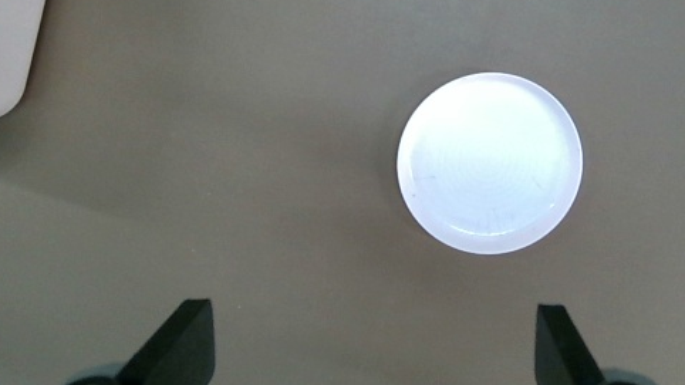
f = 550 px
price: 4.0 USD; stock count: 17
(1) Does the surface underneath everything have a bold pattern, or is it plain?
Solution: It is a plain grey-brown surface with only soft shadows and a few tiny specks.
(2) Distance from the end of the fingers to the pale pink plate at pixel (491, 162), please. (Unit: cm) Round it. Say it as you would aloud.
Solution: Forty centimetres
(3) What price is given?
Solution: 4.0 USD
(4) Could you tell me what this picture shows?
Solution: It shows a robot gripper's view down onto a plain grey-brown surface with a round white plate on it and the corner of another white object at the edge.
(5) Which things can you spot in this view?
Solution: A white plate, a partly visible white object, two dark gripper fingers
